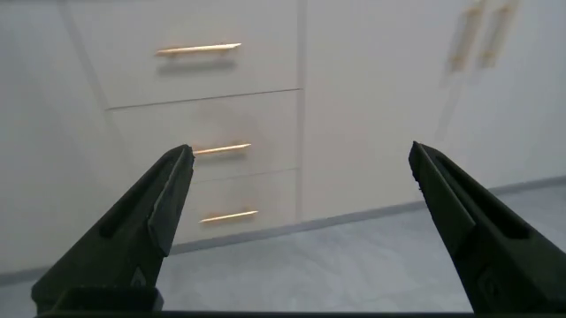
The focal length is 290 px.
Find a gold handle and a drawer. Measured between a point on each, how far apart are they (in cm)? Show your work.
Gold handle: at (168, 52), depth ≈ 56.3 cm
Drawer: at (126, 29), depth ≈ 53.0 cm
Gap across the image ≈ 7.1 cm
Depth gap = 56.3 - 53.0 = 3.3 cm
Total distance = √(gap across the image² + depth gap²) = √(7.1² + 3.3²) = 7.8 cm
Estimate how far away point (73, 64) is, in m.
0.543
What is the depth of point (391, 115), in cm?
80.8
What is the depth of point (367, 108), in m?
0.777
